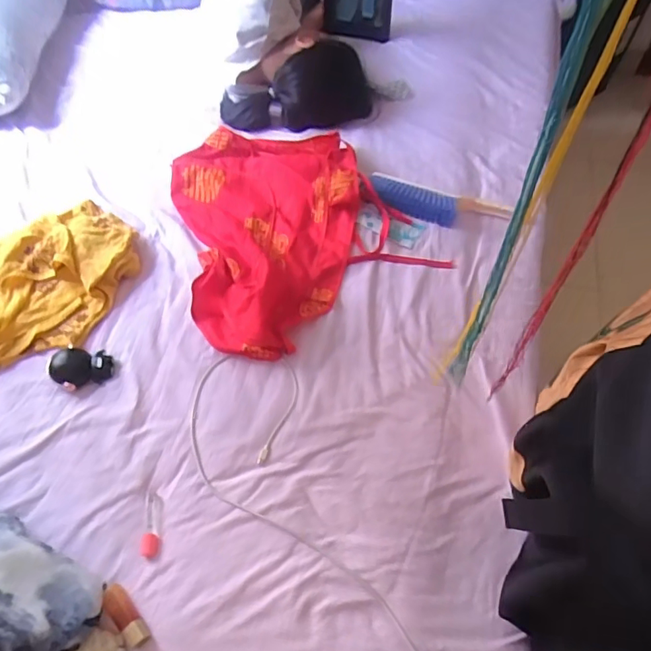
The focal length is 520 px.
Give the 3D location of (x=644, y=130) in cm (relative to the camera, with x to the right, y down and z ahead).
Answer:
(24.8, -15.1, 41.5)

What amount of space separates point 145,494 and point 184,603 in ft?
0.535

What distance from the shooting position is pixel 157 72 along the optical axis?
1241mm

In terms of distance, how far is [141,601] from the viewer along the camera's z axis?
63.7 centimetres

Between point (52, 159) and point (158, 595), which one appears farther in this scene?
point (52, 159)

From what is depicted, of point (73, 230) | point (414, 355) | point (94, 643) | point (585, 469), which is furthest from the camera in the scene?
point (73, 230)

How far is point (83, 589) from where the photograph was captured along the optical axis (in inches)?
24.13

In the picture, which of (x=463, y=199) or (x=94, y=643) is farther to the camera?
(x=463, y=199)

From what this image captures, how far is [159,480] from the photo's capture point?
0.732 metres

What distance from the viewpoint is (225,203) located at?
102.4cm

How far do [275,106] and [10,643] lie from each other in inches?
41.74

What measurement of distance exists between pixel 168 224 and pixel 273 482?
55.5 cm

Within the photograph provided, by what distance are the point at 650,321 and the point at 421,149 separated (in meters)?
0.879

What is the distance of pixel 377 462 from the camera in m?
0.757

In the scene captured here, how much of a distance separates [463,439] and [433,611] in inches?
9.80

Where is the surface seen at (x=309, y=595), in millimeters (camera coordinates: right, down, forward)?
(-21, 348, 643)

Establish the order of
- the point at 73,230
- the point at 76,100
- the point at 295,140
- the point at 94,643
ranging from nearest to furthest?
the point at 94,643 < the point at 73,230 < the point at 295,140 < the point at 76,100

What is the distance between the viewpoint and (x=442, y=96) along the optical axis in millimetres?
1225

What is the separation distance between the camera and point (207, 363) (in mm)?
834

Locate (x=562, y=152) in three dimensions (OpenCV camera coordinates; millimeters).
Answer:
(204, -148, 458)

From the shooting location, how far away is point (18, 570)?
23.29 inches

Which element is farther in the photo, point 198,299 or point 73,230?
point 73,230

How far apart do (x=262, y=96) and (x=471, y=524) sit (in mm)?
951
